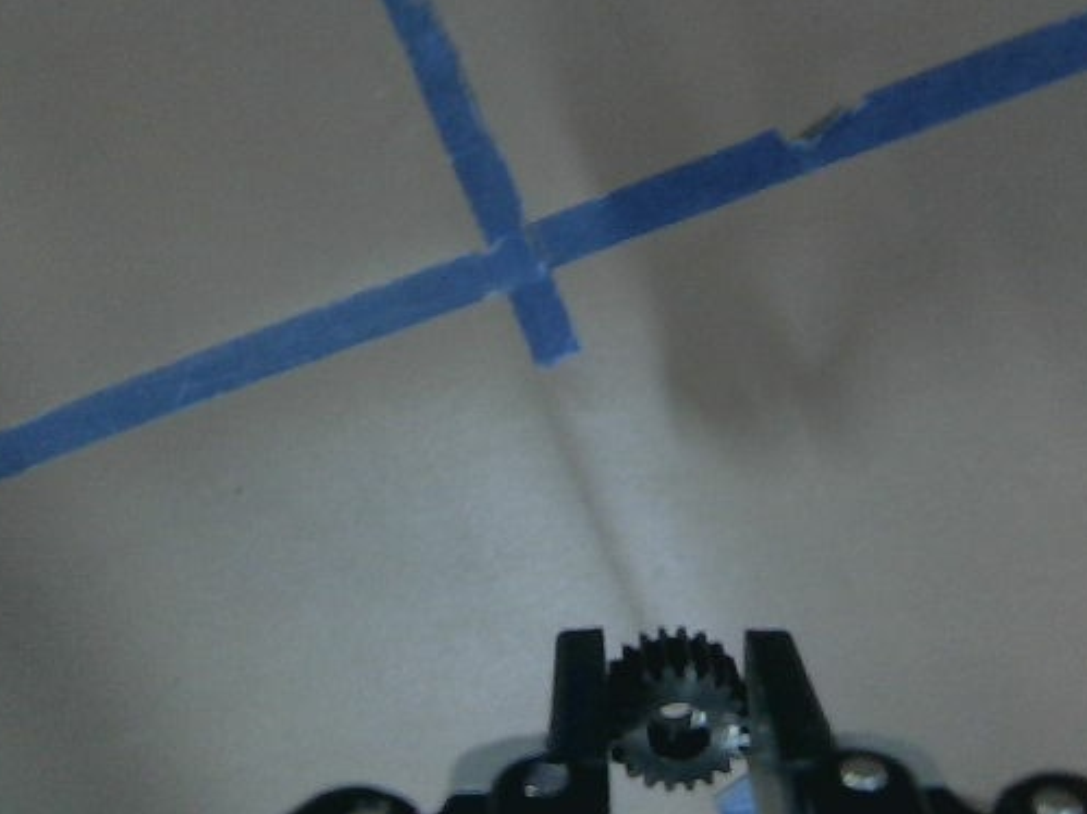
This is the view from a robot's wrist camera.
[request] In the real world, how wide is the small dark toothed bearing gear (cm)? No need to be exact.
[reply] 2 cm.
